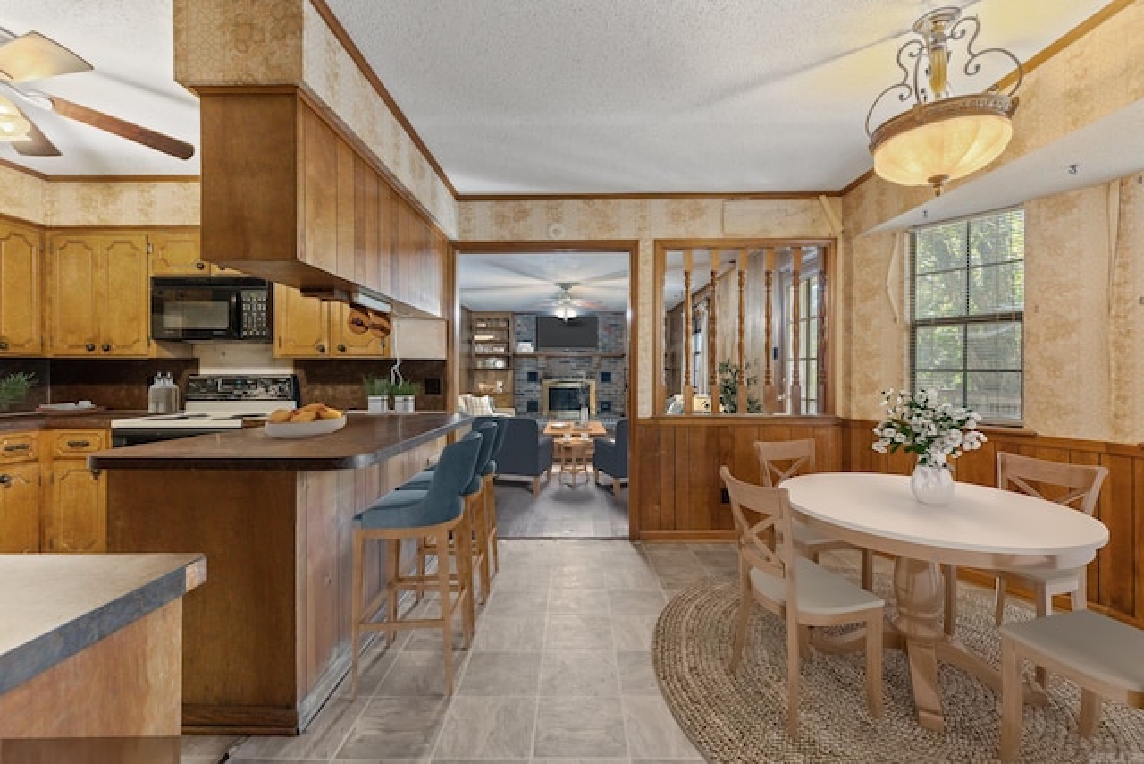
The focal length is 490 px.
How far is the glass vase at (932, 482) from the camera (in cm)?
195.1
